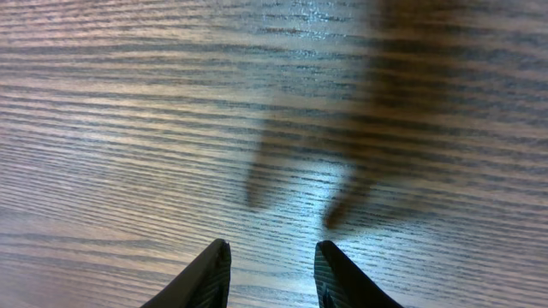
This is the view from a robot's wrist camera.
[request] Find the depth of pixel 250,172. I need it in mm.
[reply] 98 mm
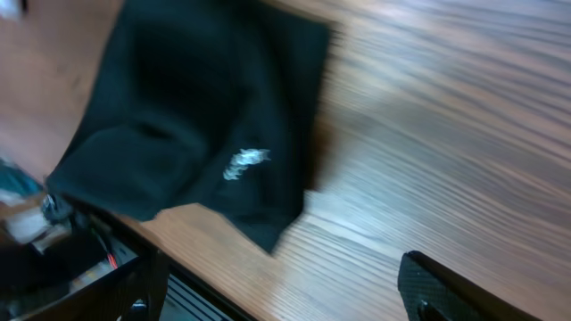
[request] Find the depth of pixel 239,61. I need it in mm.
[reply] 198 mm
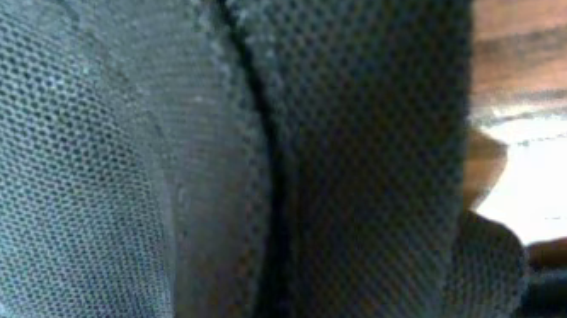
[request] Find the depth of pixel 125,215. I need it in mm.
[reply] 87 mm
